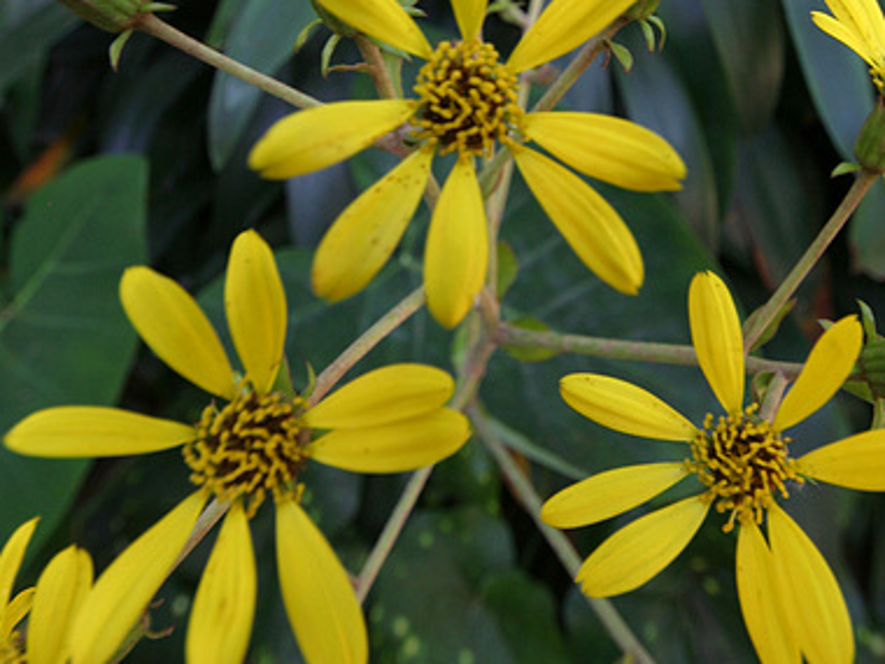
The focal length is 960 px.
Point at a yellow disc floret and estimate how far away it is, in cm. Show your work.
Location: (466, 99)
Edges: (464, 40), (469, 157)
Apparent span = √((469 - 464)² + (157 - 40)²) = 117 px
Physical span ≈ 1.3 cm
Depth = focal length · physical span / apparent span = 960 · 1.3 / 117 = 10.7 cm
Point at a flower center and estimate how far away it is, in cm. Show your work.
Location: (250, 448)
Edges: (192, 476), (301, 422)
Apparent span = √((301 - 192)² + (476 - 422)²) = 122 px
Physical span ≈ 1.4 cm
Depth = focal length · physical span / apparent span = 960 · 1.4 / 122 = 11.0 cm
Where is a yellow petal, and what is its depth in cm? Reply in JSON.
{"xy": [320, 602], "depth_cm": 9.9}
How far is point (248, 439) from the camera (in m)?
0.11
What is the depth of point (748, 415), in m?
0.12
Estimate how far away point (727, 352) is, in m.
0.11
